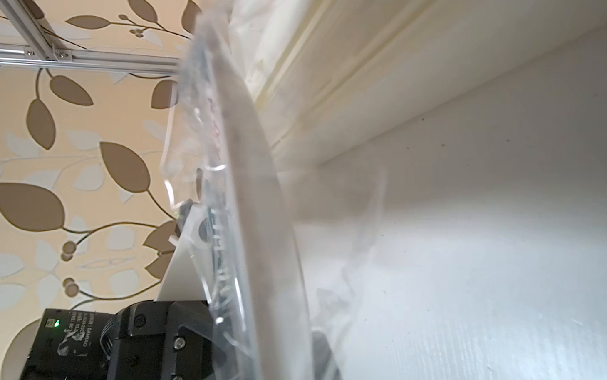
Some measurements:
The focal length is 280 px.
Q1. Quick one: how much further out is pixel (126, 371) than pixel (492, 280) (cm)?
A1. 3.3

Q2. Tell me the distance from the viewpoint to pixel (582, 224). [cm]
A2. 12.7

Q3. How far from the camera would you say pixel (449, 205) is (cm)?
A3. 18.1

